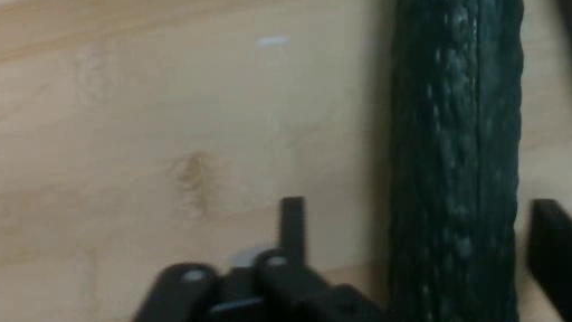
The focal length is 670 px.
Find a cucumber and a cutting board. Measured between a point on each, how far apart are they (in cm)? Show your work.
Cucumber: pixel (456, 69), depth ≈ 18.7 cm
Cutting board: pixel (158, 81), depth ≈ 23.2 cm
Gap in the image plane ≈ 9.3 cm
Depth gap = 23.2 - 18.7 = 4.5 cm
Distance = sqrt(gap in the image plane^2 + depth gap^2) = sqrt(9.3^2 + 4.5^2) = 10.3 cm
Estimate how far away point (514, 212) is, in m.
0.186
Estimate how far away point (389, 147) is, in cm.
22.1
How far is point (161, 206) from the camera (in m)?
0.221
